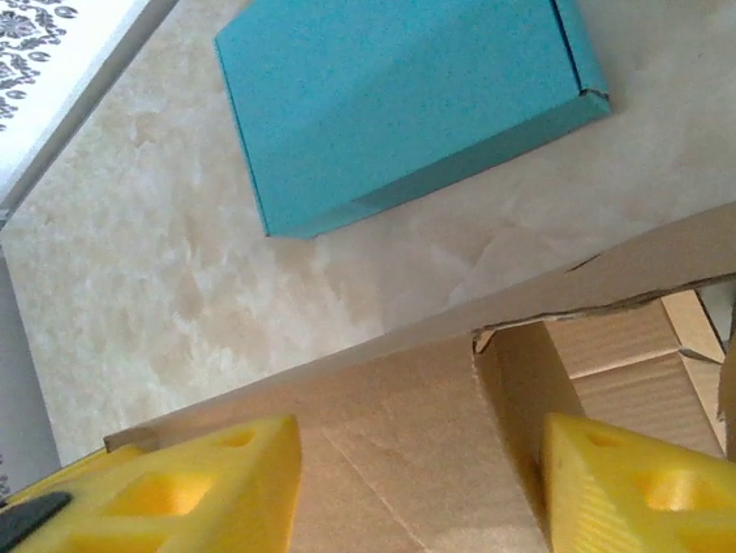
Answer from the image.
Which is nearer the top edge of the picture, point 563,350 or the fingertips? Point 563,350.
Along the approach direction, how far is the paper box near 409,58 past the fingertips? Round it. About 18 centimeters.
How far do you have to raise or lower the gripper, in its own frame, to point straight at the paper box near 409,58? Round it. 5 centimeters up.
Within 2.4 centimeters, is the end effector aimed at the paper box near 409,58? No
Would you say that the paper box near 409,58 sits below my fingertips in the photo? No.
